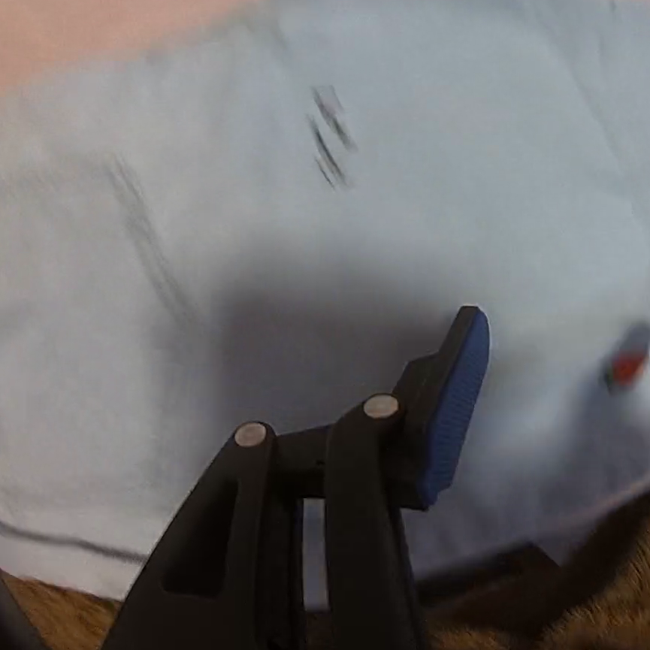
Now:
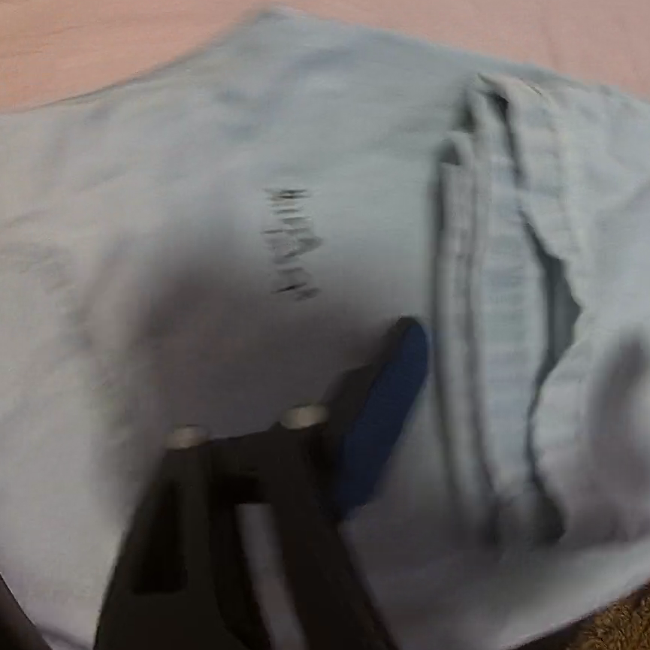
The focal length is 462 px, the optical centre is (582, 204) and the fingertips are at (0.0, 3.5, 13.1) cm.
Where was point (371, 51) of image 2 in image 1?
out of view
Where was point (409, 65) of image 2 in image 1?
[431, 0]
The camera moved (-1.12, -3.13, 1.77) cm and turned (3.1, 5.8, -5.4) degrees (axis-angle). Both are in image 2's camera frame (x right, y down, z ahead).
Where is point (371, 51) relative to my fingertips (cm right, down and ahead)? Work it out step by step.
Match in image 1: out of view, so can't triangulate
Estimated depth ≈ 13.1 cm
Right of the camera ≈ -6.7 cm
Down from the camera ≈ -4.9 cm
Offset = (right, down, depth) - fingertips = (-6.7, -4.9, 13.1) - (0.0, 3.5, 13.1) = (-6.7, -8.4, 0.0) cm
Between the fingers? no
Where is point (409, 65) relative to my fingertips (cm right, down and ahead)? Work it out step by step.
Match in image 1: (431, 0)
Lens distortion: too large to triangulate
Estimated depth ≈ 14.2 cm
Right of the camera ≈ -5.8 cm
Down from the camera ≈ -4.6 cm
Offset = (right, down, depth) - fingertips = (-5.8, -4.6, 14.2) - (0.0, 3.5, 13.1) = (-5.8, -8.1, 1.1) cm
Between the fingers? no
